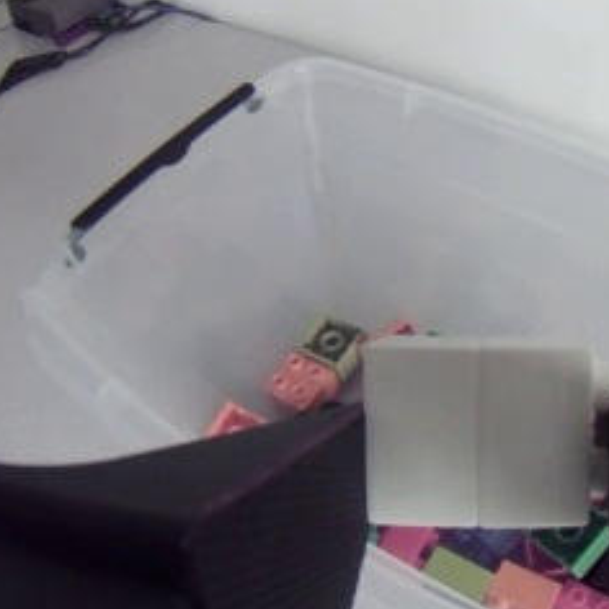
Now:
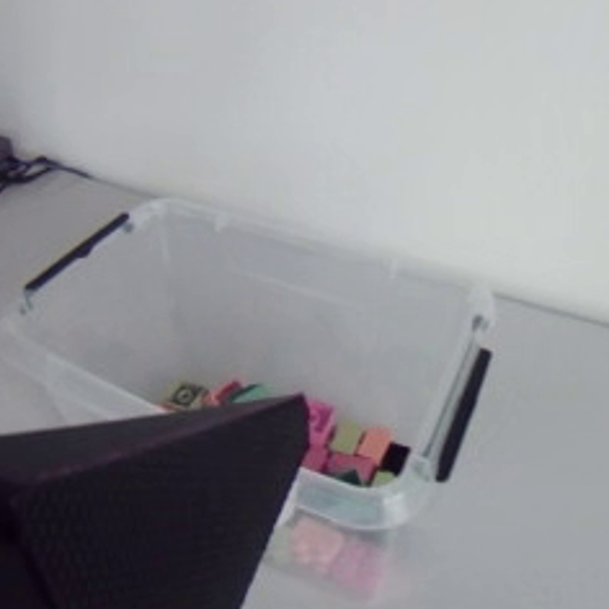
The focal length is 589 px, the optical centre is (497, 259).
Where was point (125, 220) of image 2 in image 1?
[248, 94]
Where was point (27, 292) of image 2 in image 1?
[75, 233]
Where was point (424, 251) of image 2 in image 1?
out of view
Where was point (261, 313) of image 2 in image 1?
[464, 241]
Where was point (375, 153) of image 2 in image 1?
[604, 7]
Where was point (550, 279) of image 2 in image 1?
out of view
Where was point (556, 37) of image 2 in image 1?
out of view
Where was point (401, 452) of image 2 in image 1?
out of view
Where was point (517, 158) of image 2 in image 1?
out of view
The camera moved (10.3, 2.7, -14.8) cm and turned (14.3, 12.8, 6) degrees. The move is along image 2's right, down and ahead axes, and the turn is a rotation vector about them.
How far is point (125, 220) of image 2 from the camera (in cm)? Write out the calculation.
In image 1: (248, 94)
Lens distortion: too large to triangulate
Estimated depth: about 36.9 cm
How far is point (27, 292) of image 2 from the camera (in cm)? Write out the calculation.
In image 1: (75, 233)
Lens distortion: too large to triangulate
Estimated depth: about 28.4 cm
